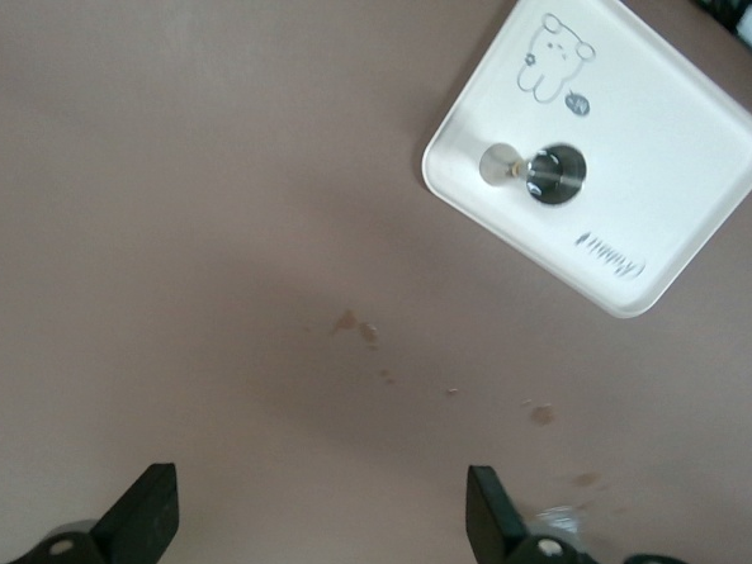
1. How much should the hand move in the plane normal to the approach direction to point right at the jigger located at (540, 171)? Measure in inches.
Right by 6.1 in, then up by 5.9 in.
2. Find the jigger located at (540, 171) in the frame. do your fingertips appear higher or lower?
Lower.
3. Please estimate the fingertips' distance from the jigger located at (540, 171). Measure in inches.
12.2 in.
